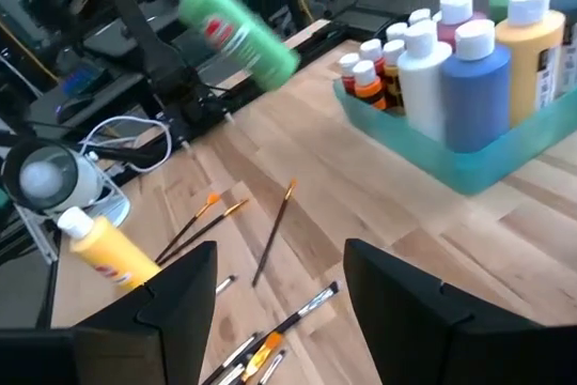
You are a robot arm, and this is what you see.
If the gripper were to line up with the thin paintbrush at column 293, row 183, would it shift left or right?

Right.

How far am I from the white cap at column 476, row 33, measured at the fingertips?

27.7 cm.

Side offset from my fingertips to the green bottle at column 236, row 31?

2.3 cm left.

